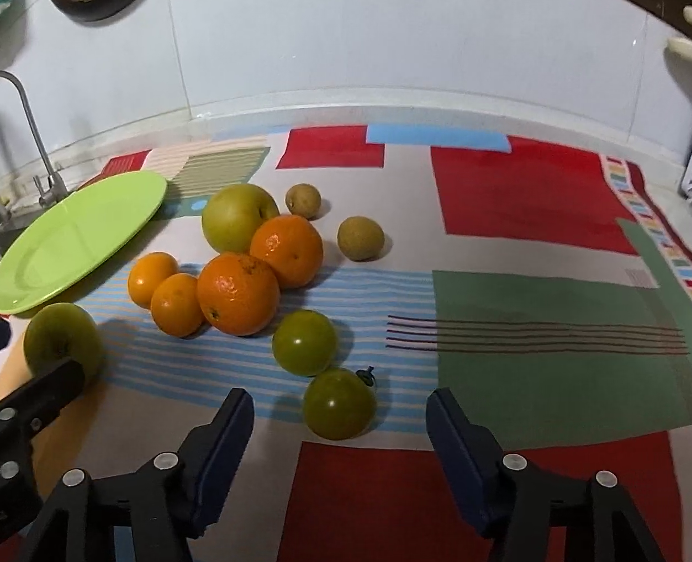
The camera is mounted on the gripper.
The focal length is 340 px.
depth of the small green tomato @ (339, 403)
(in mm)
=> 118
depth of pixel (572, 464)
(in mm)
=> 107
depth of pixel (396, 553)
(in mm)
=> 92
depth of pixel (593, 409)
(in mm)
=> 124
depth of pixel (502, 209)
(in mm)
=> 250
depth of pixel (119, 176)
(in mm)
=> 327
